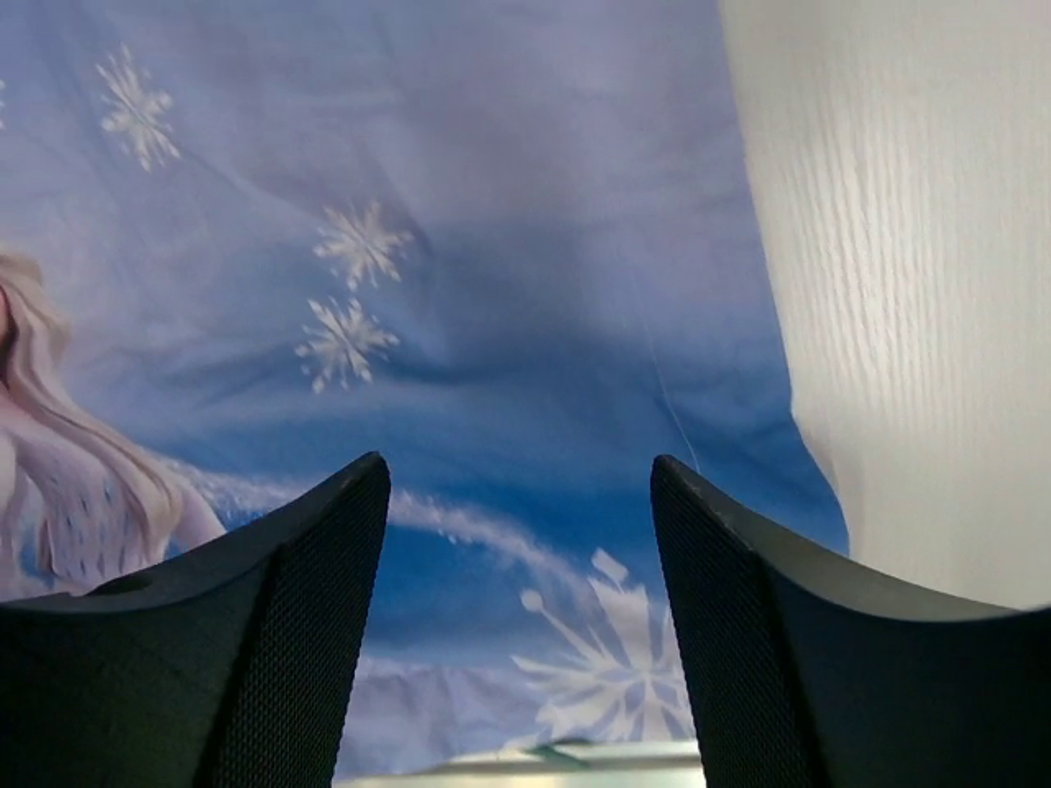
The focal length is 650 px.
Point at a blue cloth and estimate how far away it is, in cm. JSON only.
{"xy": [447, 237], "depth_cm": 24.7}
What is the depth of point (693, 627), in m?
0.12
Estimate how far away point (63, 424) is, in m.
0.30
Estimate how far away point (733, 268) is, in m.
0.24
